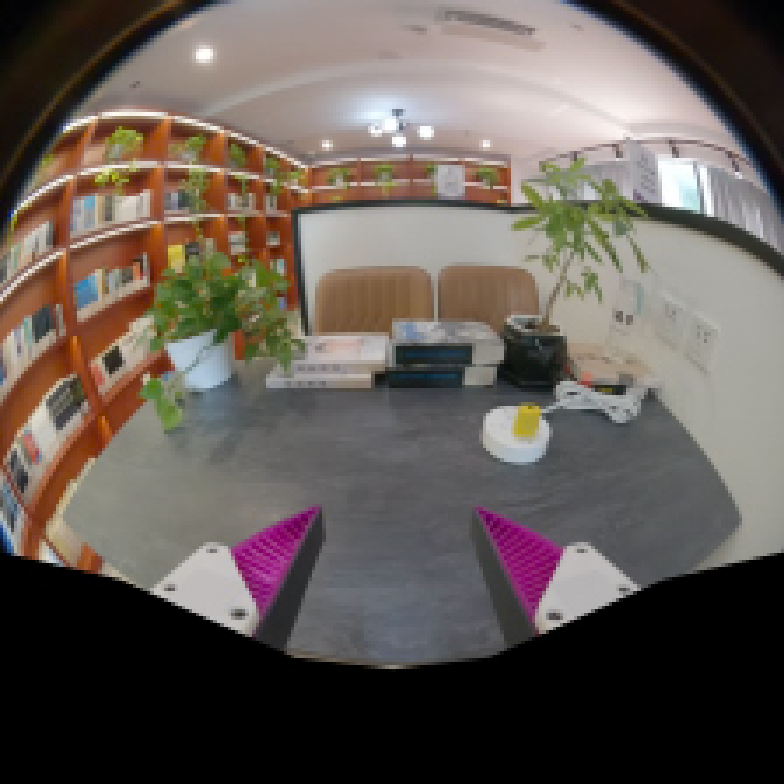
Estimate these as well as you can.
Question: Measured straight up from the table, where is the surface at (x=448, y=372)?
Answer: 3.0 cm.

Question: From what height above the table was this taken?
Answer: 28.4 cm.

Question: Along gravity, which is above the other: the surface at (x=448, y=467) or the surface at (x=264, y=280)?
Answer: The surface at (x=264, y=280).

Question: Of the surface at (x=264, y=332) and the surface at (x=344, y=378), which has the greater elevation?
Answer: The surface at (x=264, y=332).

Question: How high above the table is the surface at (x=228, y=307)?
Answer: 17.0 cm.

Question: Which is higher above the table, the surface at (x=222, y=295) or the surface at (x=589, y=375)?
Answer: The surface at (x=222, y=295).

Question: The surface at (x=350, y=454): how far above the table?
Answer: 0.0 cm.

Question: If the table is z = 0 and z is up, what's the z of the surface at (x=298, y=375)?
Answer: 2.6 cm.

